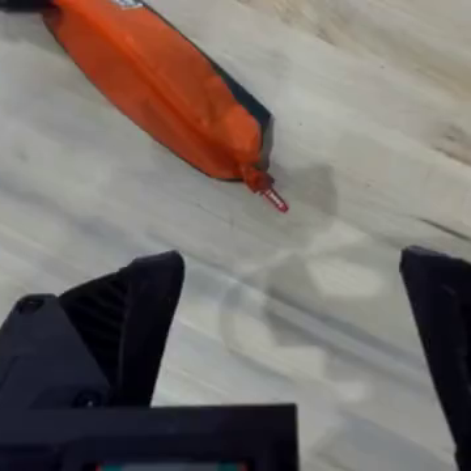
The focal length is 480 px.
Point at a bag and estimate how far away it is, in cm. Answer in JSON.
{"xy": [160, 85], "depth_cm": 34.1}
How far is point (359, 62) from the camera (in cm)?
42.1
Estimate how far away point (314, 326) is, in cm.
42.7
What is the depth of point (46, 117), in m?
0.44
